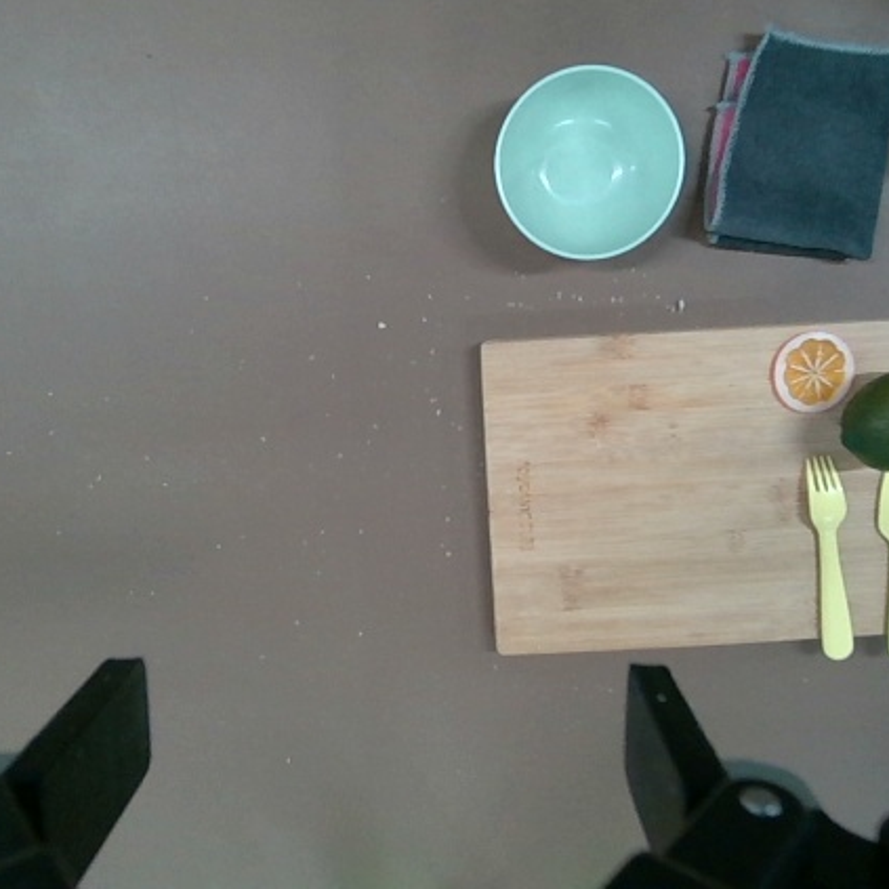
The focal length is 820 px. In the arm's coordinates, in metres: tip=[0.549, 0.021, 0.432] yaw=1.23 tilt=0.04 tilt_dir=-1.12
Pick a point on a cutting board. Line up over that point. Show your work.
Cutting board: pixel (646, 452)
Spot straight below the gripper: (445, 383)
Gap right in the picture ≈ 0.144 m
Gap up in the picture ≈ -0.050 m
Picture right, in the arm's axes = (cos(yaw), sin(yaw)) = (cos(1.23), sin(1.23)) = (0.334, 0.942)
Picture up, in the arm's axes = (-sin(yaw), cos(yaw)) = (-0.942, 0.334)
Move = gap right * picture right + gap up * picture up = 0.144 * (0.334, 0.942) + (-0.050) * (-0.942, 0.334) = (0.095, 0.119) m
Goal = tip + move = (0.549, 0.021) + (0.095, 0.119) = (0.644, 0.140) m
Distance to move = sqrt(0.095^2 + 0.119^2) = 0.152 m
Lined up before the move (within 0.02 m)? 0.152 >= 0.02, so no
